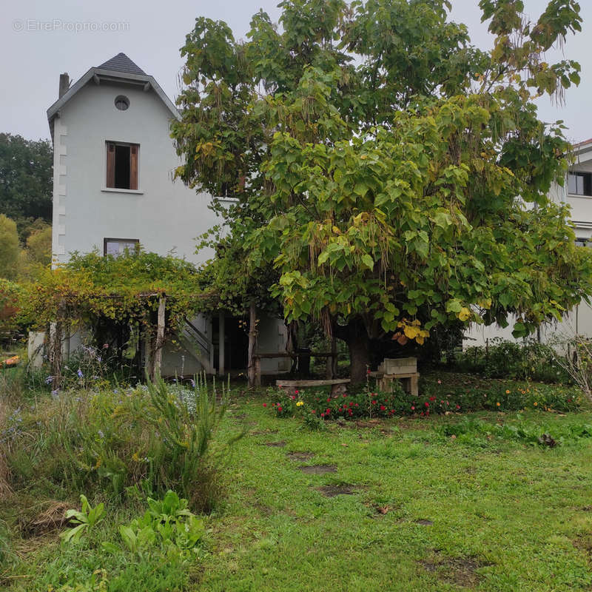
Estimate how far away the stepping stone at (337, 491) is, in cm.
520.7
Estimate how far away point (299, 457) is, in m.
6.51
